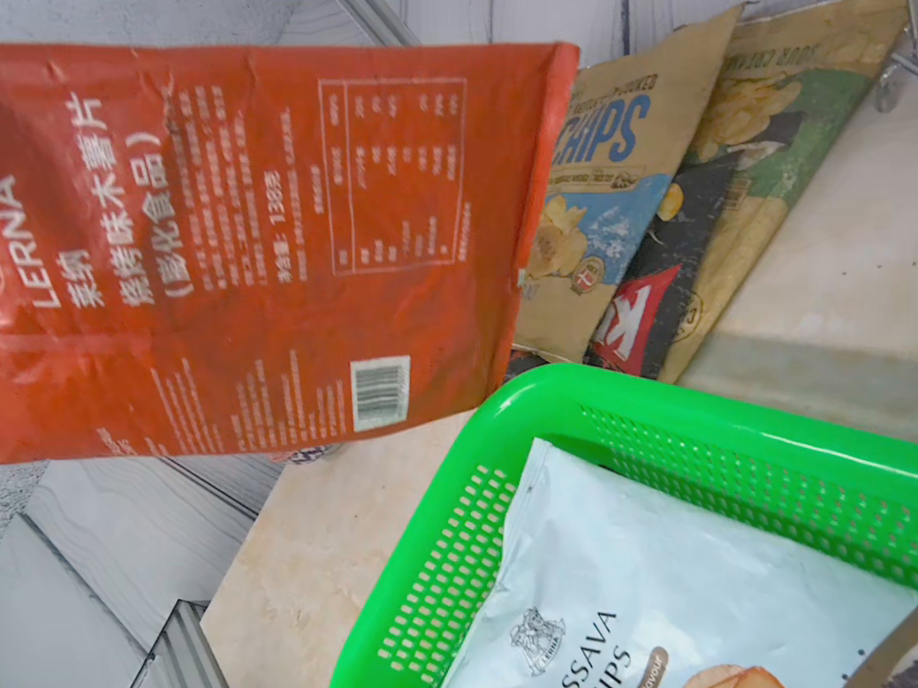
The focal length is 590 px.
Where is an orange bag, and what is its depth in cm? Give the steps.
Pixel: (211, 254)
Edges: (109, 47), (110, 454)
Apparent size = √((110 - 109)² + (454 - 47)²) = 407 px
True size ≈ 13.7 cm
Depth = focal length · true size / apparent size = 590 · 13.7 / 407 = 19.9 cm
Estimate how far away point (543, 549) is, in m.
0.34
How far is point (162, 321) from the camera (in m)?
0.22
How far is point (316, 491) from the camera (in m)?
0.65
